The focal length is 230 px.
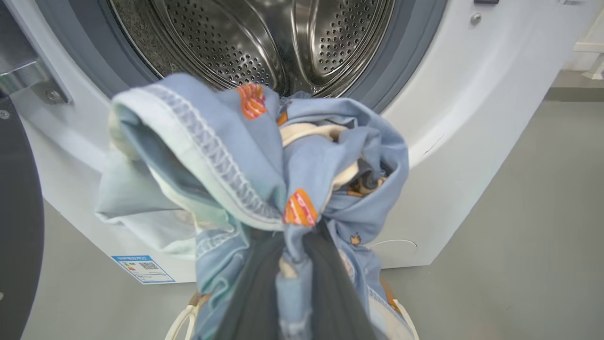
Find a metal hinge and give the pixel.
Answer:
(28,78)

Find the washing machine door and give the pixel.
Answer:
[19,212]

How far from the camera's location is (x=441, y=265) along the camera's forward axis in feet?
1.441

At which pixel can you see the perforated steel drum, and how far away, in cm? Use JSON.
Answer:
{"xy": [264, 42], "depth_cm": 44.3}

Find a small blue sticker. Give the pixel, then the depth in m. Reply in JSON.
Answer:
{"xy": [143, 268], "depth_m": 0.386}

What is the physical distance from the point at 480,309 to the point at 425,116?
37.4cm

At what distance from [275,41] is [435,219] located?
420 mm

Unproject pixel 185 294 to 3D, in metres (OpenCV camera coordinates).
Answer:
(-0.217, 0.248, 0.428)

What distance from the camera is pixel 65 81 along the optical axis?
178 millimetres

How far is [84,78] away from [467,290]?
23.75 inches

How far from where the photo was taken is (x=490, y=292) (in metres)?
0.395

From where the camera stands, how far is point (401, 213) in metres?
0.323

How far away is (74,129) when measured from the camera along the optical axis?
0.208 meters

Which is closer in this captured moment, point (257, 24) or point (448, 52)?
point (448, 52)

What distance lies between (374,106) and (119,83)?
0.231m

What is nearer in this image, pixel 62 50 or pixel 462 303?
pixel 62 50

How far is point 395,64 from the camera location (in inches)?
7.85

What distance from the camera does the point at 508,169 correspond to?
24.83 inches

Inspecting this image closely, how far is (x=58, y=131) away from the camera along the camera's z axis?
203 mm

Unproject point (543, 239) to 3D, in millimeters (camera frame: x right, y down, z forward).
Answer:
(520, 160, 465)

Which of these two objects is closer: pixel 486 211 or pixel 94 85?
pixel 94 85
